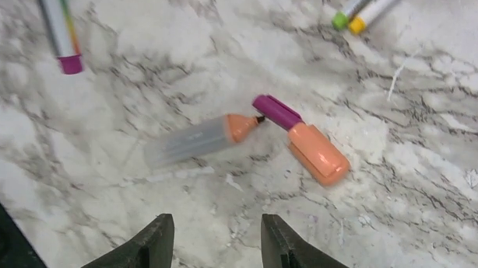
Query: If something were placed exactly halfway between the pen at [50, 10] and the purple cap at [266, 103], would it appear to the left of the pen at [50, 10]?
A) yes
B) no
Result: B)
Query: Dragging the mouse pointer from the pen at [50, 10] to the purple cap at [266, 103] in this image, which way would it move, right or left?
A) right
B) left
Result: A)
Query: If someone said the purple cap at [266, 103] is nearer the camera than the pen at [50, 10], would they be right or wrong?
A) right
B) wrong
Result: B)
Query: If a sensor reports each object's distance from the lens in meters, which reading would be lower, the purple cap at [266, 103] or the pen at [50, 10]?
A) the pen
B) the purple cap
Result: A)
